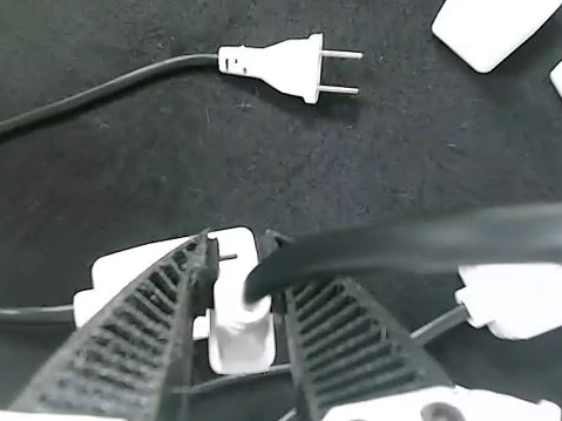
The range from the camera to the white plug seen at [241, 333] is 11.8cm.
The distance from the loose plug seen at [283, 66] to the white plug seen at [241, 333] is 10.3cm.
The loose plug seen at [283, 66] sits 18.6cm from the camera.
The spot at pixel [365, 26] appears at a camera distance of 20.7cm.
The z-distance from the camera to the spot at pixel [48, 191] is 18.2cm.
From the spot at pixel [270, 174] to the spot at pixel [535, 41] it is 11.9cm.
